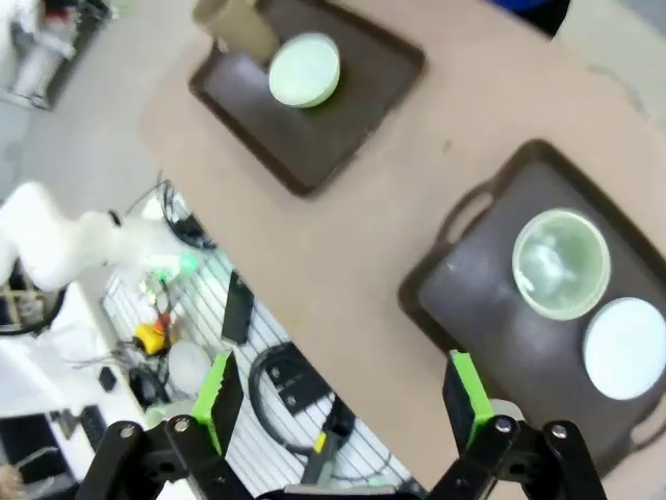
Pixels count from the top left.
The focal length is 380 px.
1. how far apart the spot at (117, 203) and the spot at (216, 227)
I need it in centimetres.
Approximately 187.5 cm.
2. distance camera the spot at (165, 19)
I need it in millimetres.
2079 mm from the camera.
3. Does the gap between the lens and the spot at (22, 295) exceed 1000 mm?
Yes
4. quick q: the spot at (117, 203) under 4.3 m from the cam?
Yes
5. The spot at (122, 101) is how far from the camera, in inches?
84.8 in, roughly.
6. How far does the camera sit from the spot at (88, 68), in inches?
Roughly 97.7 in.
